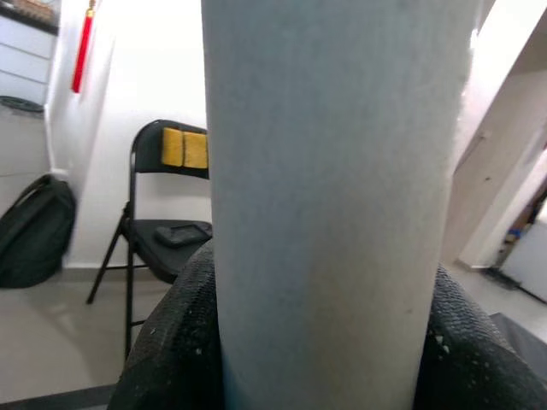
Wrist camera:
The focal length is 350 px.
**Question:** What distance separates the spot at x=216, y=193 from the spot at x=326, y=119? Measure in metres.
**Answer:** 0.023 metres.

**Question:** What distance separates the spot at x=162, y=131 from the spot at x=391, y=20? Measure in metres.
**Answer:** 1.073 metres.

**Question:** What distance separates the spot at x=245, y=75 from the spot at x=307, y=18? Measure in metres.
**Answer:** 0.012 metres.

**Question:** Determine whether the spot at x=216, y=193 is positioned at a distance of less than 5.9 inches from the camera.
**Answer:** Yes.

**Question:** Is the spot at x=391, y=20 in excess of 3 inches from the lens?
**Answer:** No.

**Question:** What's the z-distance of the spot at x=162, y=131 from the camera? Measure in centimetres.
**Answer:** 104.5 centimetres.

